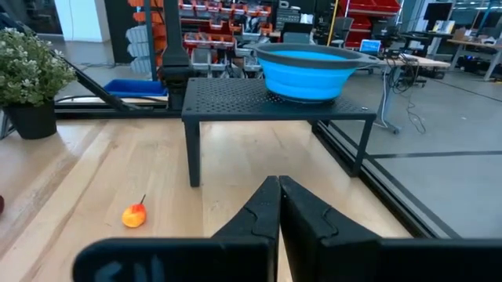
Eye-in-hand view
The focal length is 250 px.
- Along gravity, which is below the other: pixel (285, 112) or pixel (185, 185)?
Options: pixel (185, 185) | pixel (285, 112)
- pixel (185, 185)
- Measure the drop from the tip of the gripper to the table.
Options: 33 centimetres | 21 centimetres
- 21 centimetres
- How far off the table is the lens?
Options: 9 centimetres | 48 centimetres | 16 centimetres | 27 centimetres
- 27 centimetres
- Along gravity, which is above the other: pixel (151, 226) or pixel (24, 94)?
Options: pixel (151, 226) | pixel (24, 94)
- pixel (24, 94)
